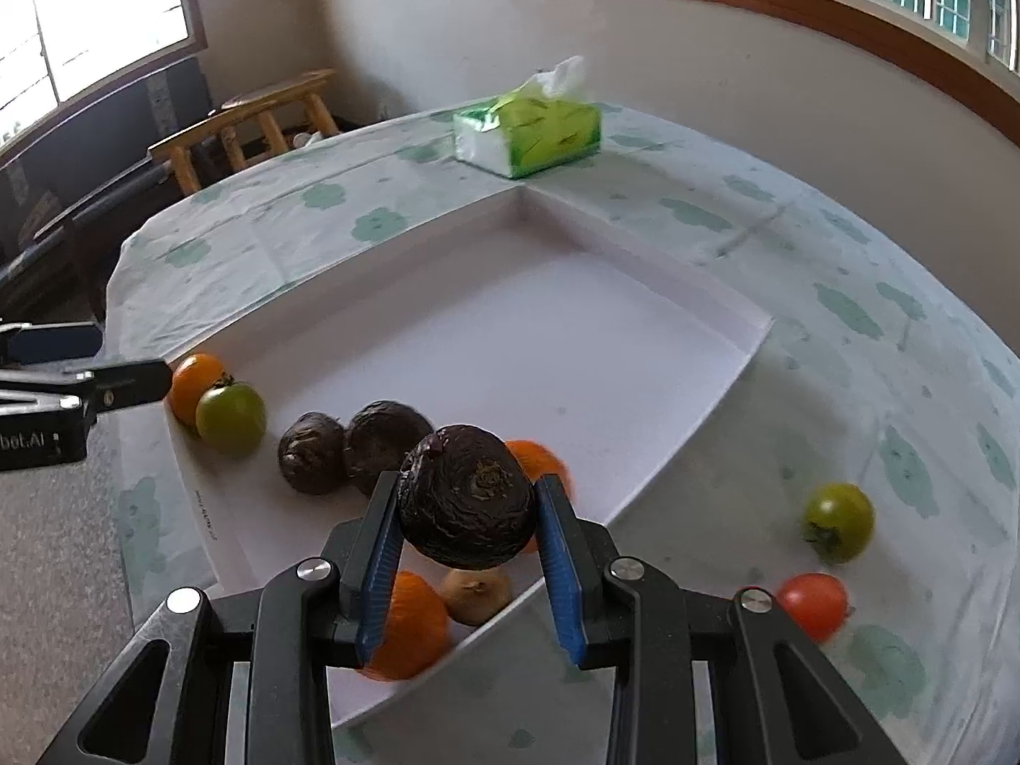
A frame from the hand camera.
Is pulling the dark fruit located at (469,512) to the right in the photo a way to move it away from the red tomato located at (814,600)?
no
Would tapping the red tomato located at (814,600) from the left move it closer to the middle of the image?
no
If y grows downward from the top of the photo, does the orange located at (417,639) have a bigger y than the dark fruit located at (469,512)?
yes
